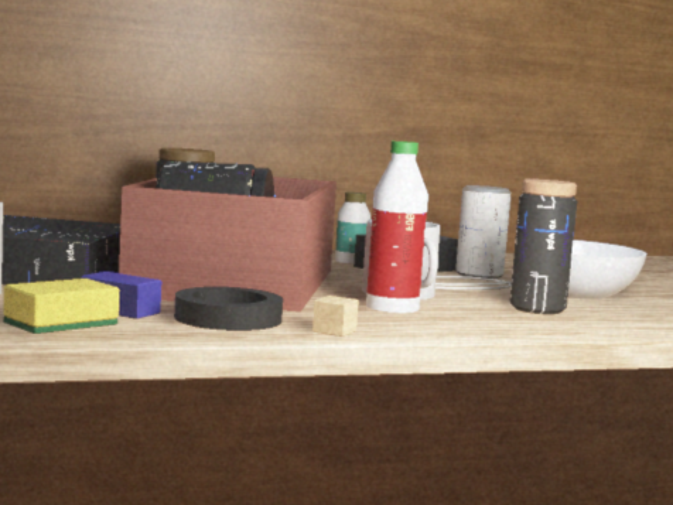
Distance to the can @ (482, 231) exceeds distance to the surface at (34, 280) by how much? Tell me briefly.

0.26 m, approximately.

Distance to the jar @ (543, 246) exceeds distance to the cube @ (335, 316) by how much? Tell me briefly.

0.17 m, approximately.

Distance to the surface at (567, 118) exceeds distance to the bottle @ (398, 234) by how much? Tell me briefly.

0.67 m, approximately.

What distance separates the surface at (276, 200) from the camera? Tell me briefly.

Approximately 1.18 m.

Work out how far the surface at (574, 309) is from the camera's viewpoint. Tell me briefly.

Approximately 1.32 m.

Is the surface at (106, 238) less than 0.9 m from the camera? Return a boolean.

false

